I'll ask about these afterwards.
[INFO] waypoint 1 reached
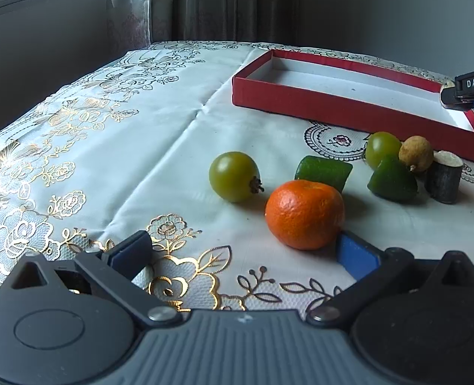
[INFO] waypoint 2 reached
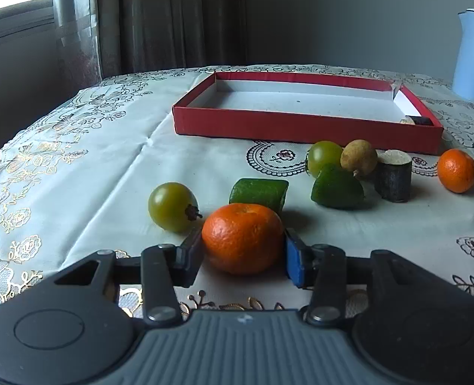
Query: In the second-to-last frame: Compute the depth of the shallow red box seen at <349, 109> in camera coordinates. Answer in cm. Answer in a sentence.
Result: It's roughly 25.7 cm from the lens.
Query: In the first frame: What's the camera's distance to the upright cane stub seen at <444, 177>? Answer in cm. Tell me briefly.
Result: Somewhere near 17.8 cm.
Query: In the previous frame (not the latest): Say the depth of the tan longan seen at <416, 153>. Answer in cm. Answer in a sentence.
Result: The tan longan seen at <416, 153> sits about 17.8 cm away.
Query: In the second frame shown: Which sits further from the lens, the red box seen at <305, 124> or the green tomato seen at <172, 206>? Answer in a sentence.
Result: The red box, it's more distant.
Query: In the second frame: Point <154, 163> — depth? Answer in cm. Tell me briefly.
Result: Looks like 26.5 cm.
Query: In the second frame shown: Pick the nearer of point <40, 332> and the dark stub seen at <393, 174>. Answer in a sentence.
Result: Point <40, 332> is closest.
